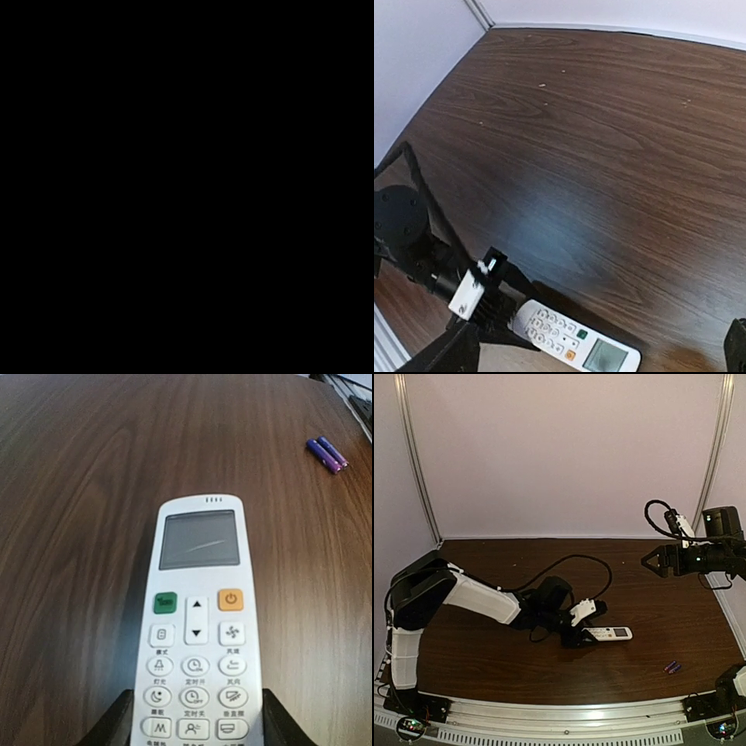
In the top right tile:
Measured at the fingertips, my distance to the remote control at (575, 338) is 0.245 m.
